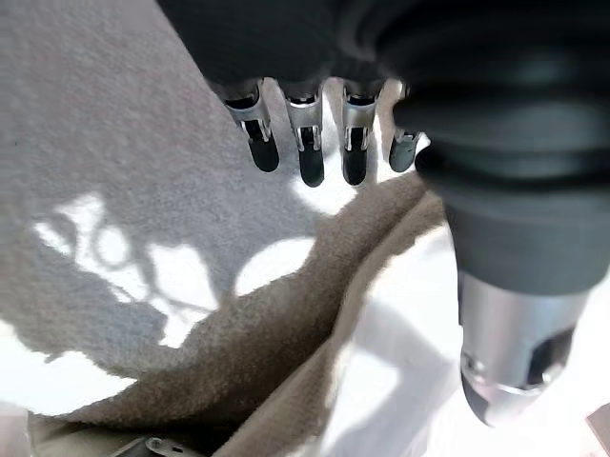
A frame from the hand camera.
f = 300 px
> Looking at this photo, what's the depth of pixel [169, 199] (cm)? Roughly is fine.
20 cm.
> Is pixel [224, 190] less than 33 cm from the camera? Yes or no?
Yes.
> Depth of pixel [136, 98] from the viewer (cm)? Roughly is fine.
19 cm.
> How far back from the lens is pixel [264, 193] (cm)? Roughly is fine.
21 cm.
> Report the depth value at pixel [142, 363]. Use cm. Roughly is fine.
23 cm.
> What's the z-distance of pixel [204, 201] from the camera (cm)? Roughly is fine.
21 cm.
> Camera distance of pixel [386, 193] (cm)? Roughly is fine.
22 cm.
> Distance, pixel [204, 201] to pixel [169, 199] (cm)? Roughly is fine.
2 cm.
